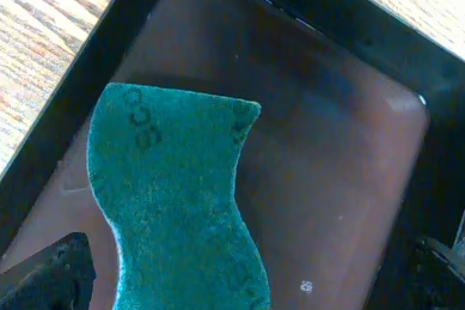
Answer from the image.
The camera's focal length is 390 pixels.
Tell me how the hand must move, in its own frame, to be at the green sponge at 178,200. Left 0.029 metres / down 0.030 metres / forward 0.060 metres
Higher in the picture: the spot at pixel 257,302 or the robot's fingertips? The robot's fingertips
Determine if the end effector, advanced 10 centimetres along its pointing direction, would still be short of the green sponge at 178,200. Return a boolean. False
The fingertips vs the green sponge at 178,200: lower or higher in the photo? Lower
